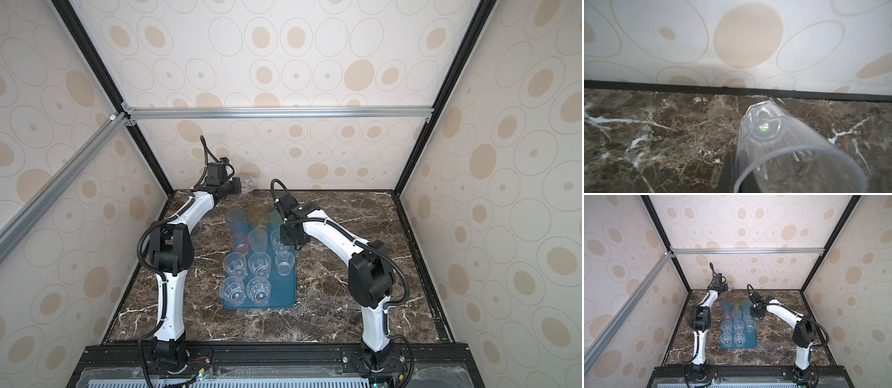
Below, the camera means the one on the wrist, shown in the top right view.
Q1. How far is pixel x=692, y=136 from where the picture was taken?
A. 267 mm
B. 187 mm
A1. B

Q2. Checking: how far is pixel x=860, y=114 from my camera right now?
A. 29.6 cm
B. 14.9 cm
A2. A

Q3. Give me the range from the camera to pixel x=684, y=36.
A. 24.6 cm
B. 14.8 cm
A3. B

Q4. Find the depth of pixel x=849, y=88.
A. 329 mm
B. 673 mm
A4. A

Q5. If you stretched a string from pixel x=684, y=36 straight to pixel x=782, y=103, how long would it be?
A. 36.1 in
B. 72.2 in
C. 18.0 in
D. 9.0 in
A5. D

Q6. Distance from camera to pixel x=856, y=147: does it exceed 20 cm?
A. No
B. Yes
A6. B

